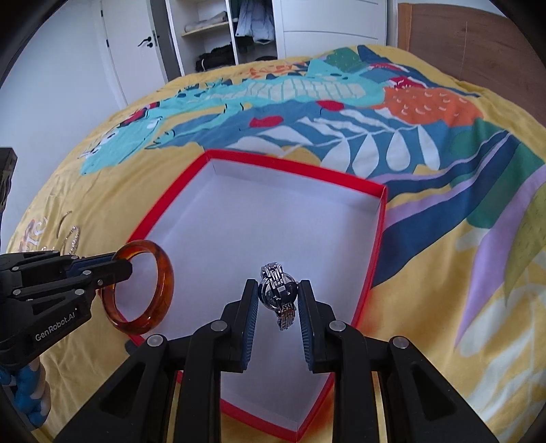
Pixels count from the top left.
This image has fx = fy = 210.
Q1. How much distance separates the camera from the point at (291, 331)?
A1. approximately 143 mm

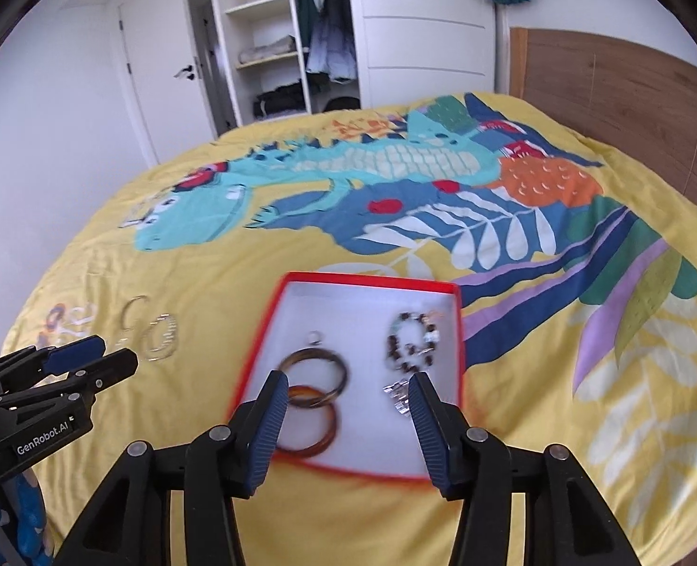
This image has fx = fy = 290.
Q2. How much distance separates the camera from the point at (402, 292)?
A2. approximately 329 mm

